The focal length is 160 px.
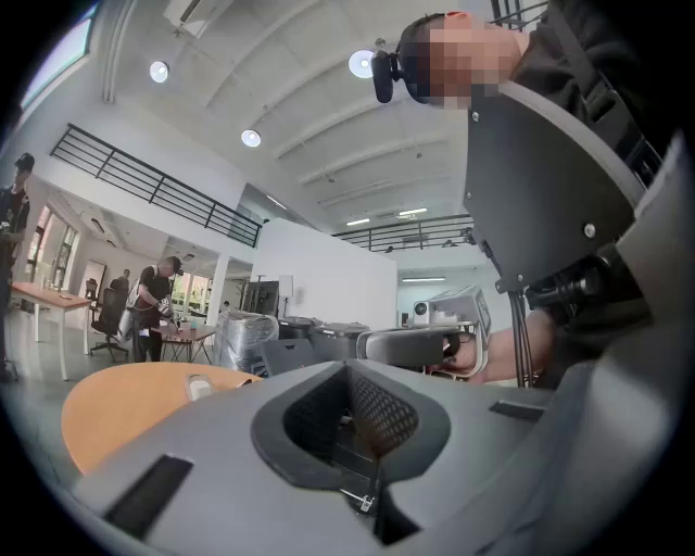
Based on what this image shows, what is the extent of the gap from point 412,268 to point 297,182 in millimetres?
6205

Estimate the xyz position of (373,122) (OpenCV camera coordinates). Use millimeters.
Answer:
(814, -4747, 4029)

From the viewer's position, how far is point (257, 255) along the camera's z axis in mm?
4952

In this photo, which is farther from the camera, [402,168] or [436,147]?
[402,168]

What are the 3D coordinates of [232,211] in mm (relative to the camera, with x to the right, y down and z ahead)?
(-3768, -2055, 4595)

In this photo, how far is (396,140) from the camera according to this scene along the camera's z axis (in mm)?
4504

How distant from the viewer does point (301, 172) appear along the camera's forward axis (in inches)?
244.95

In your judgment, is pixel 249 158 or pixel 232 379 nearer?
pixel 232 379

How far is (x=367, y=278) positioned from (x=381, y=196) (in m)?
5.631

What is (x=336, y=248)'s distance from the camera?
11.738ft

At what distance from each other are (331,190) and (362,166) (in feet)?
6.393

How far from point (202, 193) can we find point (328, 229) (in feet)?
19.827

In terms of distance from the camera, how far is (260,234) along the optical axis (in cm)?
542.4

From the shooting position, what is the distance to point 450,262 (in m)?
3.880

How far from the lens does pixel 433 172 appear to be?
5354 mm

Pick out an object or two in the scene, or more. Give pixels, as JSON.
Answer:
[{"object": "orange counter", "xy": [110, 408]}]

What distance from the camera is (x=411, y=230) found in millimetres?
4868

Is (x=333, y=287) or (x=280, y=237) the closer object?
(x=333, y=287)
